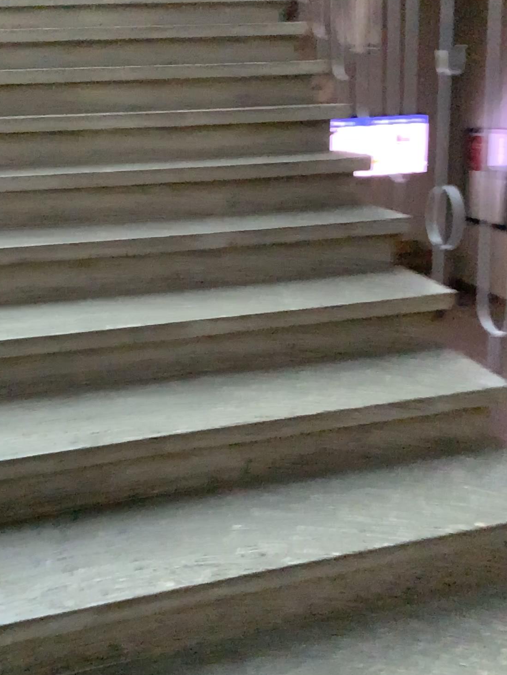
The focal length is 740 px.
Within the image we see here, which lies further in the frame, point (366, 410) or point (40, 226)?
point (40, 226)

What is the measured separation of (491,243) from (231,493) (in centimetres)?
87

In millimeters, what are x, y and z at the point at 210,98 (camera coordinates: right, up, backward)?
(-163, 908, -2775)

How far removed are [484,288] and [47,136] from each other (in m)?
1.54

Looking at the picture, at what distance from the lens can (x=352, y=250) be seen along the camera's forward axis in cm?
219

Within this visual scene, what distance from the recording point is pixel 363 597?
1482 mm

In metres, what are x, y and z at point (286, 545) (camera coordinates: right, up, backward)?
(0.06, -0.40, -1.42)

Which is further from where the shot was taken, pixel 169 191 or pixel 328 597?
pixel 169 191

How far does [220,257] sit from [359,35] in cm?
85

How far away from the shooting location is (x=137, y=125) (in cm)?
261

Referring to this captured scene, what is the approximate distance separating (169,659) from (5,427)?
0.61 metres

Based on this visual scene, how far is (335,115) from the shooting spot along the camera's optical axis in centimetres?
251

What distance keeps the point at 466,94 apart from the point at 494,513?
0.97 meters

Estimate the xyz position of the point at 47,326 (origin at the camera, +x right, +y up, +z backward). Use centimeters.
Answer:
(-50, 3, -180)

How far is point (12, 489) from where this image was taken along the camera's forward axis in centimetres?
154

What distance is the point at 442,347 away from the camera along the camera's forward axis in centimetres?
201

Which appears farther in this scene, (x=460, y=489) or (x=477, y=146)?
(x=477, y=146)

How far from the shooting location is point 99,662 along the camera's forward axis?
4.46ft

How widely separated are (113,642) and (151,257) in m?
1.07

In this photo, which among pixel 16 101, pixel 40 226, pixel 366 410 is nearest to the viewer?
pixel 366 410

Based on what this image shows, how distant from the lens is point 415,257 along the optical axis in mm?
2220

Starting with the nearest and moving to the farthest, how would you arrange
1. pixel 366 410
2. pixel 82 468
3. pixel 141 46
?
pixel 82 468 < pixel 366 410 < pixel 141 46

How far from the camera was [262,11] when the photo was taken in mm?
3071
